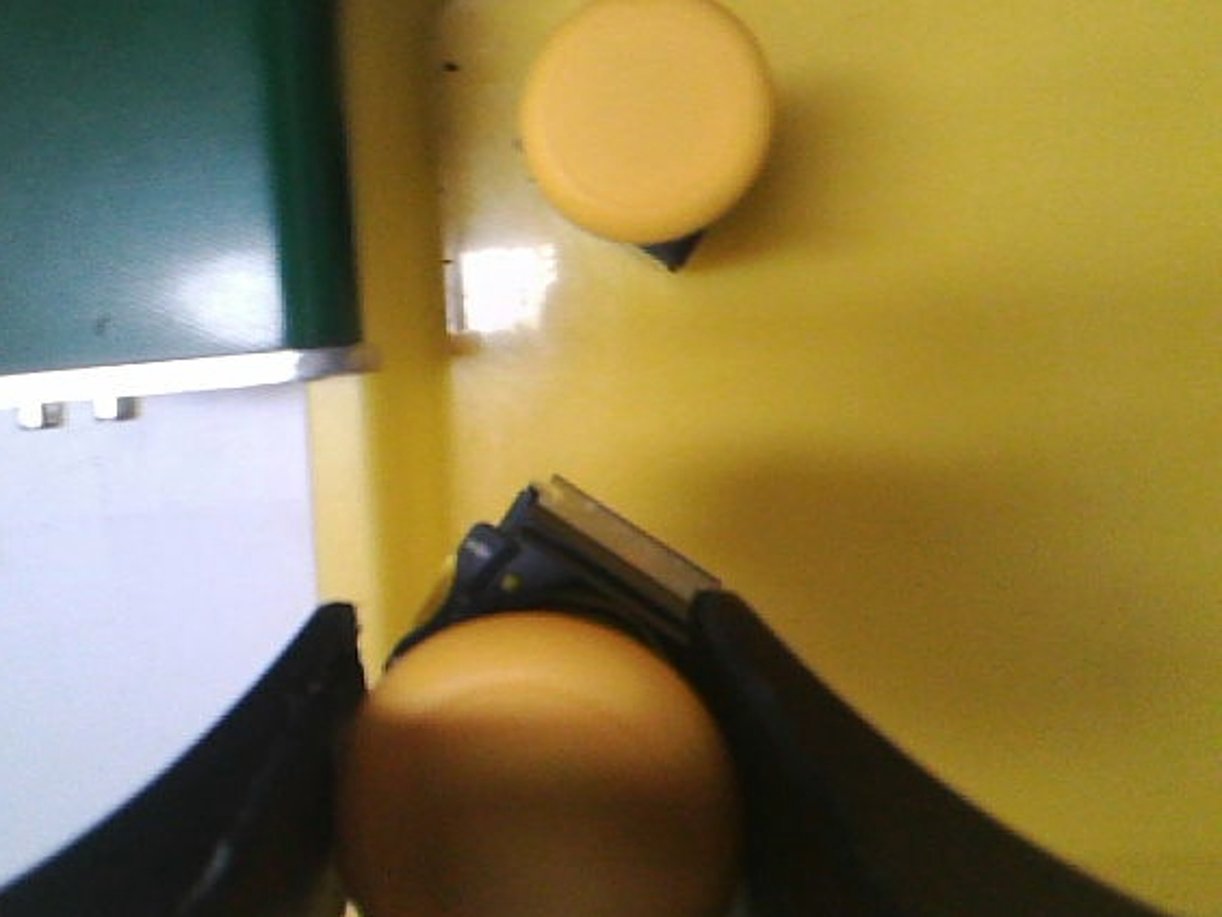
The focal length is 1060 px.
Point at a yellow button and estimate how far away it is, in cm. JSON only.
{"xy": [646, 111], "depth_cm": 16.2}
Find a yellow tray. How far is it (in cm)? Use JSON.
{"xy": [915, 404], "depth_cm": 23.4}
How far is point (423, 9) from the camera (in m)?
0.230
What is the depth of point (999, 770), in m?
0.237
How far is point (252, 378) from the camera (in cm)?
17.7
